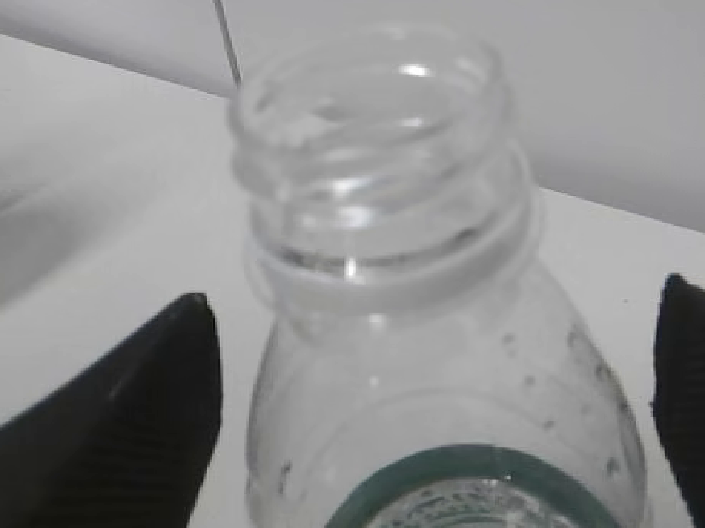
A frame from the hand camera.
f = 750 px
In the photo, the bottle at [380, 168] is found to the left of the gripper.
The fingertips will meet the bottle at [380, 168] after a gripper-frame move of 1.0 inches to the left, 3.5 inches down and 10.3 inches forward.
